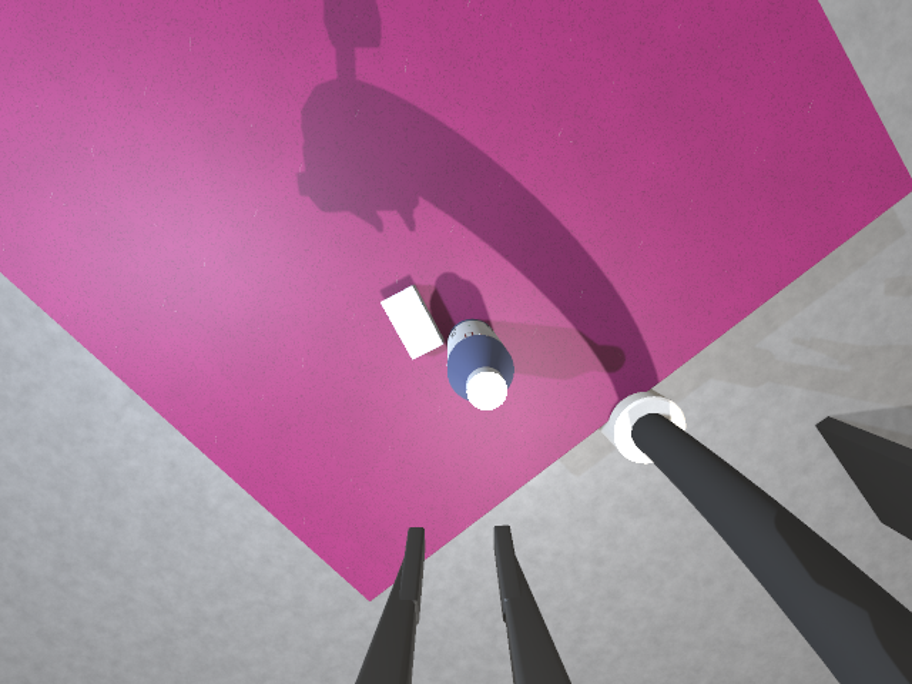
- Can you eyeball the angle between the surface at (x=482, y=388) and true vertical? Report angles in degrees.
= 90
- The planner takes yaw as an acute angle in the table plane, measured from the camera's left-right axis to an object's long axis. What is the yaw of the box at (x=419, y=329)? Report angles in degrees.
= 63
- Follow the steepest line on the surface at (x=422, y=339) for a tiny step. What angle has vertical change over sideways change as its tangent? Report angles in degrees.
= 0
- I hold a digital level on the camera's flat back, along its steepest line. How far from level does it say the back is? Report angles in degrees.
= 12
